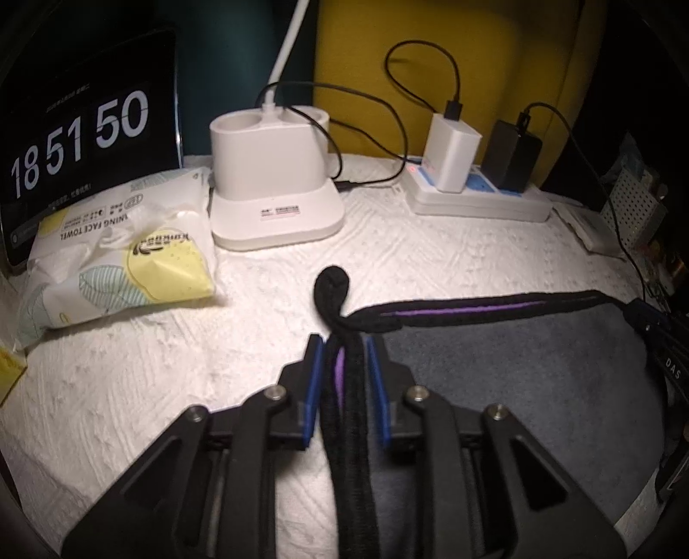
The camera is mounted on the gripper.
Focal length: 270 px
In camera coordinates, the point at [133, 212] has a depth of 126mm.
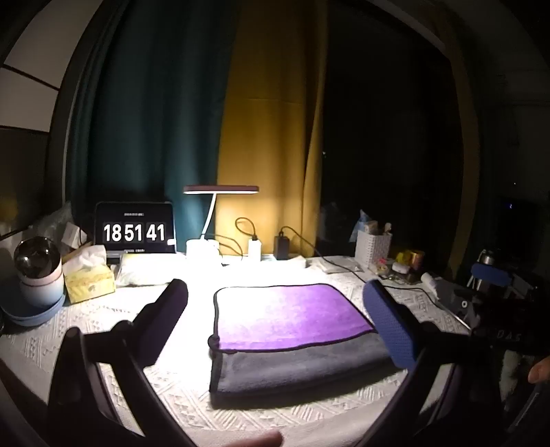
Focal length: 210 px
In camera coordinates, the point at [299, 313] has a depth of 398mm.
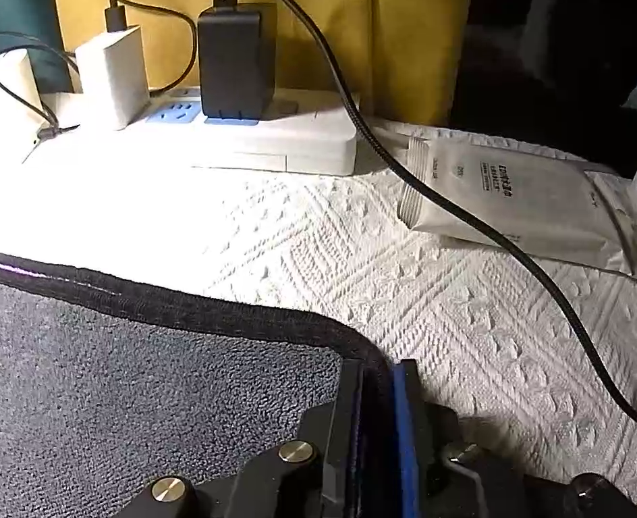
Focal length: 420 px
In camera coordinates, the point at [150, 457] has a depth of 115mm.
